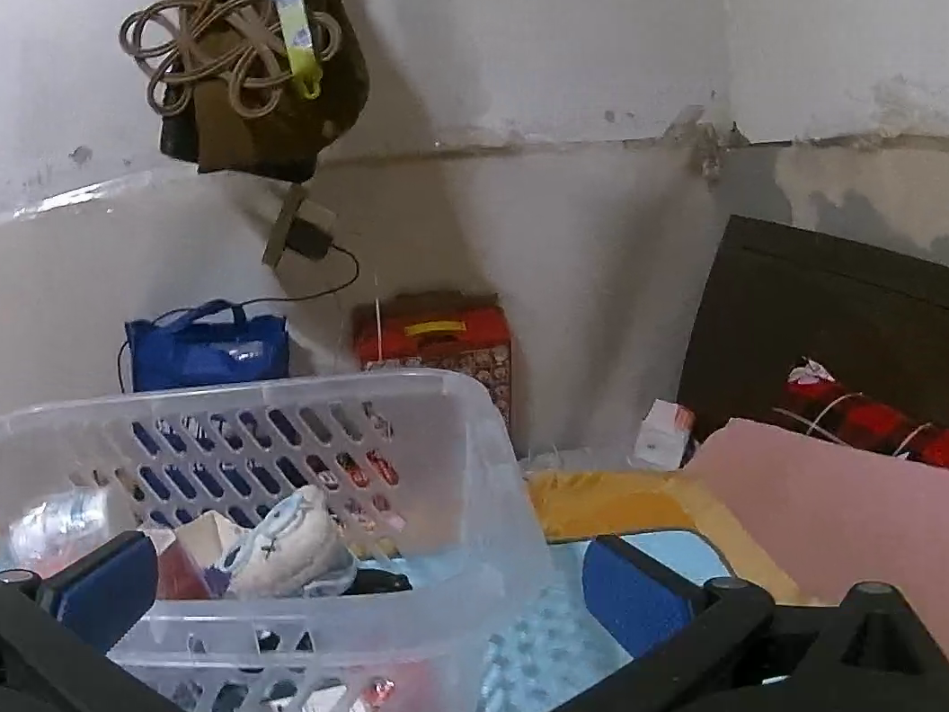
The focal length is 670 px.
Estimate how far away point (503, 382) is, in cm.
114.7
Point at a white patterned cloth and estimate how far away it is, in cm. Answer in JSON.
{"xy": [291, 545], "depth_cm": 26.0}
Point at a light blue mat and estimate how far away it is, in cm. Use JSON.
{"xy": [547, 644], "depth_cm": 31.6}
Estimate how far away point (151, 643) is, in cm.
17.5
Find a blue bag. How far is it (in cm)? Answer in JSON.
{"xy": [206, 351], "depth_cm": 96.7}
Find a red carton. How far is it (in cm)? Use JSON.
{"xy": [439, 338], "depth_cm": 111.1}
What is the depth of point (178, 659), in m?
0.175
